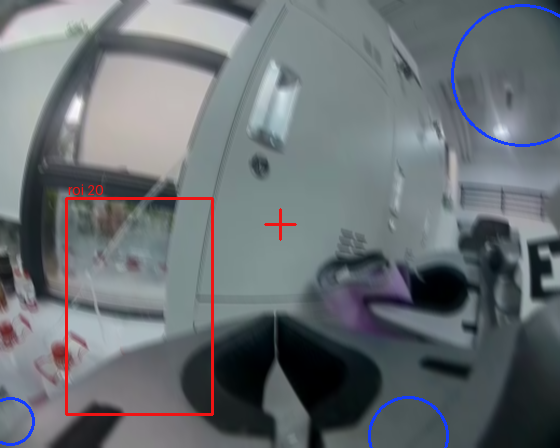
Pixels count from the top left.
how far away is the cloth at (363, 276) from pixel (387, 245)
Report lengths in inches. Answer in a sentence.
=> The distance of pixel (387, 245) from the cloth at (363, 276) is about 9.1 in.
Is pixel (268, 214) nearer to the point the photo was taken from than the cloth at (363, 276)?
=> no
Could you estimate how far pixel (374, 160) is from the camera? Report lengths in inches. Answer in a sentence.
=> Seen from the camera, pixel (374, 160) lies at a depth of 9.7 in.
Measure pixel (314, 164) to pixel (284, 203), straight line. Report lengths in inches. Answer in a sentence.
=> The actual distance between pixel (314, 164) and pixel (284, 203) is close to 2.4 in.
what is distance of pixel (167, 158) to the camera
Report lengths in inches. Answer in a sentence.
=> From where the picture was taken, pixel (167, 158) is about 31.1 in away.
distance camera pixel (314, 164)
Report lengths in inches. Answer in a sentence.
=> From the viewpoint of this photo, pixel (314, 164) is 7.3 in away.
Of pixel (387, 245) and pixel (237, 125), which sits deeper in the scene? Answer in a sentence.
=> Seen from the camera, of pixel (387, 245) and pixel (237, 125) the further one is pixel (387, 245).
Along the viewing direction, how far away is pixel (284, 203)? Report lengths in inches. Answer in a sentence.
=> In camera coordinates, pixel (284, 203) has a depth of 6.7 in.
